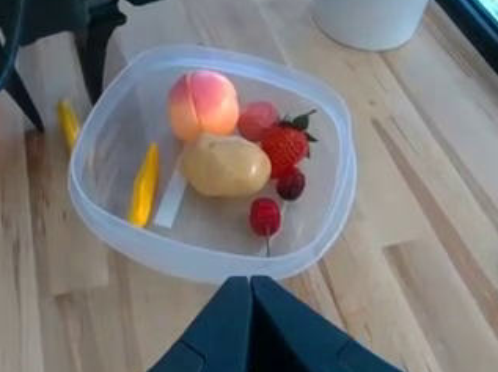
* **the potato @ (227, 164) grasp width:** 1.6 in.
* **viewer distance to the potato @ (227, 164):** 13.3 in.
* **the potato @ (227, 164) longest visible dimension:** 2.4 in.
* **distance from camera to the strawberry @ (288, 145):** 14.0 in.
